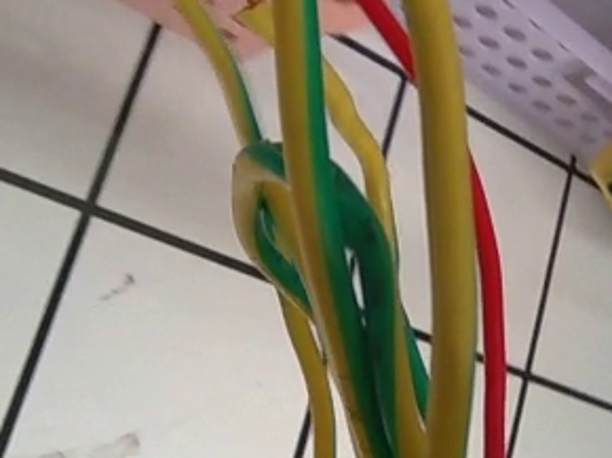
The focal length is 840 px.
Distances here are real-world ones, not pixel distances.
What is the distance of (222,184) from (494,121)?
13.2 cm

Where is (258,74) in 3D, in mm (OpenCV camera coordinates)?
(-17, -57, 313)

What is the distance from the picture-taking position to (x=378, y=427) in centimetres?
7.4

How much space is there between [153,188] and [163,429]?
3.18 inches

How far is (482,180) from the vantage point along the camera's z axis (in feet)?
1.169

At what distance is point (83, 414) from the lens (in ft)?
0.894

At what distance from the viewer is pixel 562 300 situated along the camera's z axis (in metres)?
0.374

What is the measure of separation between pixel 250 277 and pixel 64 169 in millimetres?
73

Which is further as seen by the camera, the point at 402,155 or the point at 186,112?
the point at 402,155

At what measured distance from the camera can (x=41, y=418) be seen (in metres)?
0.267

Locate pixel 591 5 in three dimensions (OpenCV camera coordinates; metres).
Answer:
(0.140, -0.110, 0.398)

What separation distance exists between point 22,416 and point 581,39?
21.9 centimetres

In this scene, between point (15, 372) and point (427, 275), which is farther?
point (427, 275)

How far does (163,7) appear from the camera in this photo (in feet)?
0.917

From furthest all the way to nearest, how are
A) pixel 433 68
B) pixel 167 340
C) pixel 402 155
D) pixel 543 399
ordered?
pixel 543 399 > pixel 402 155 > pixel 167 340 > pixel 433 68

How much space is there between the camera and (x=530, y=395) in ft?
1.181

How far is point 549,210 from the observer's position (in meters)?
0.375
